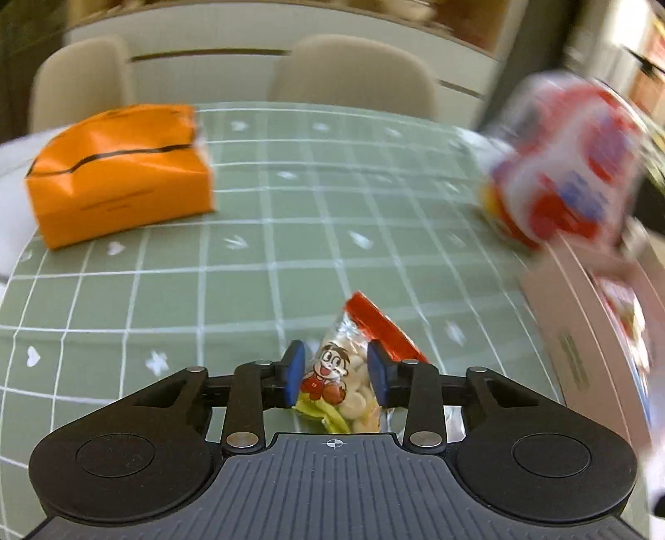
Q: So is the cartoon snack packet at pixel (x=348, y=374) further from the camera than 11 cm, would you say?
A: yes
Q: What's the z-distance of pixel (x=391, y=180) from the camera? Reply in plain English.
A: Pixel (x=391, y=180) has a depth from the camera of 32.7 cm.
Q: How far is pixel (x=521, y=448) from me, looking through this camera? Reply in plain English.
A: The depth at pixel (x=521, y=448) is 5.1 cm.
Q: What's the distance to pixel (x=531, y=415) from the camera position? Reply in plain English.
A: The estimated depth of pixel (x=531, y=415) from the camera is 6.1 cm.
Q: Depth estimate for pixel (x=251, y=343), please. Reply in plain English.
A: The estimated depth of pixel (x=251, y=343) from the camera is 17.8 cm.
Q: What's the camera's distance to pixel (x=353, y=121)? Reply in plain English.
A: The picture puts pixel (x=353, y=121) at a depth of 37.4 cm.
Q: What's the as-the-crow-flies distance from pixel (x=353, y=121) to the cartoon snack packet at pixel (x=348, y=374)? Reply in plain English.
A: Pixel (x=353, y=121) and the cartoon snack packet at pixel (x=348, y=374) are 33.5 cm apart.
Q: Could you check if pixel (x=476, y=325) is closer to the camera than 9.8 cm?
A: no
